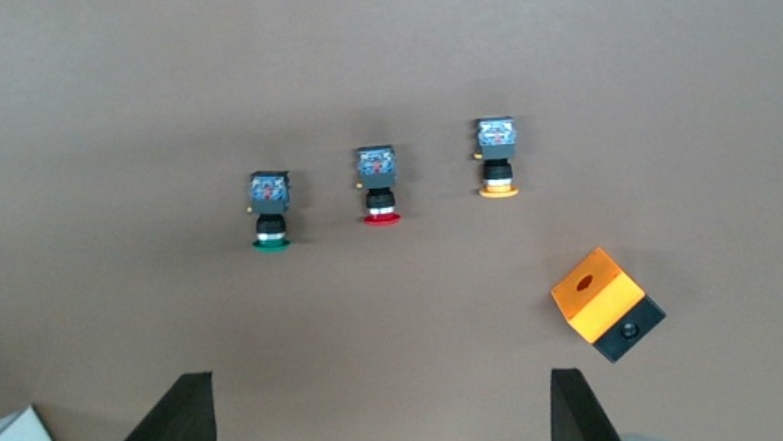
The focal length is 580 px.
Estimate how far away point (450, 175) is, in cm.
58.8
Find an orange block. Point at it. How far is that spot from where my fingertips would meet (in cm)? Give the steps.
Where the fingertips would meet: at (382, 380), depth ≈ 16.4 cm
Orange block: at (596, 294), depth ≈ 54.2 cm
Forward = object depth − fingertip depth = 54.2 − 16.4 = 37.8 cm
Right of the fingertips ≈ 17.8 cm
Down from the fingertips ≈ 5.7 cm
Total distance = √(forward² + right² + down²) = √(37.8² + 17.8² + 5.7²) = 42.2 cm
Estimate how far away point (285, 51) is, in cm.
56.0
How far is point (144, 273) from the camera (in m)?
0.605
